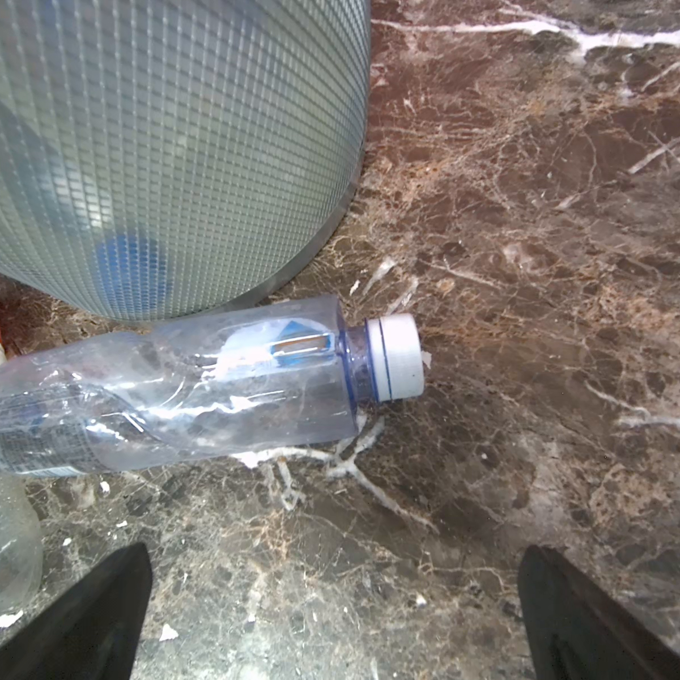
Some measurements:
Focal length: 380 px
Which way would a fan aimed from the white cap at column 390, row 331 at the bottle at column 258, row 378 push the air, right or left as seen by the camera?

Left

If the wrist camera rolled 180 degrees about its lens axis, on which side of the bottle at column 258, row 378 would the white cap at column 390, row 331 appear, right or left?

Left

